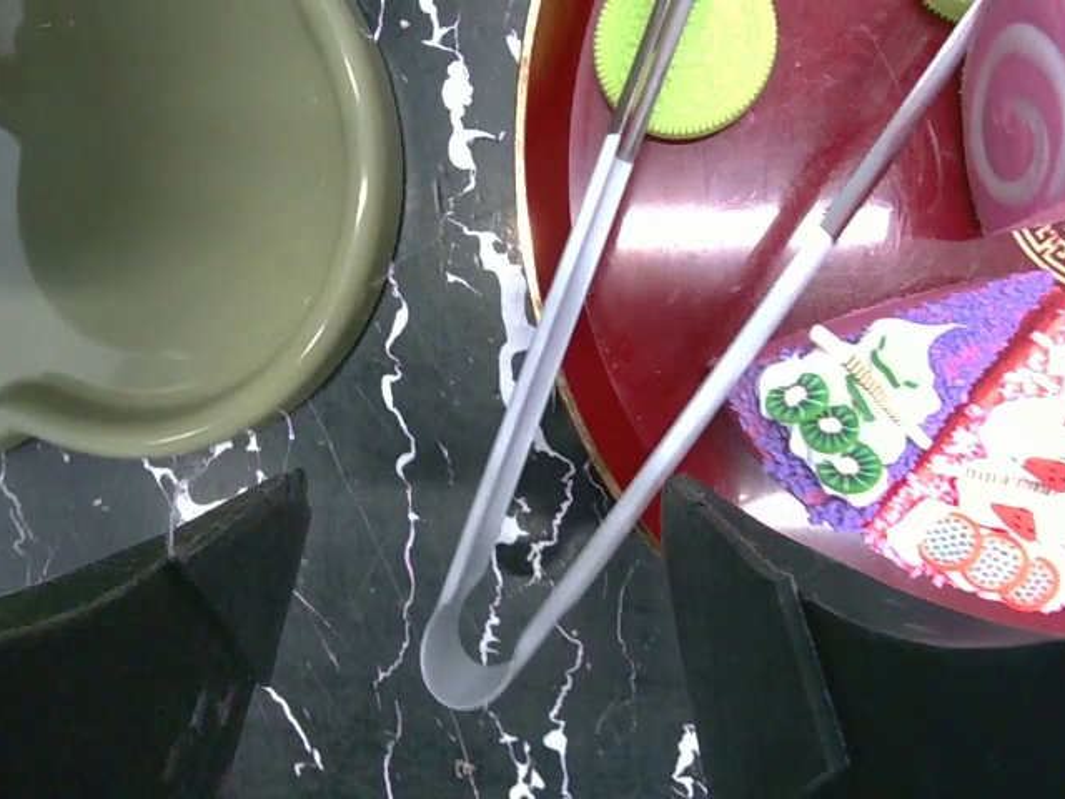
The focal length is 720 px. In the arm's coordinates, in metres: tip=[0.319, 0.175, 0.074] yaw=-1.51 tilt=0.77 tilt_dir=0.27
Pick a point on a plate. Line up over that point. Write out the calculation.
Plate: at (105, 203)
Spot straight below the gripper: (526, 444)
Error right in the image ≈ -0.129 m
Error up in the image ≈ 0.071 m
Image right, in the arm's axes = (cos(yaw), sin(yaw)) = (cos(-1.51), sin(-1.51)) = (0.061, -0.998)
Image up, in the arm's axes = (-sin(yaw), cos(yaw)) = (0.998, 0.061)
Move = error right · image right + error up · image up = -0.129 · (0.061, -0.998) + 0.071 · (0.998, 0.061) = (0.063, 0.133) m
Target = tip + move = (0.319, 0.175) + (0.063, 0.133) = (0.382, 0.308) m
Length of the move = √(0.063² + 0.133²) = 0.147 m
Lined up to begin with (within 0.02 m)? 0.147 ≥ 0.02, so no
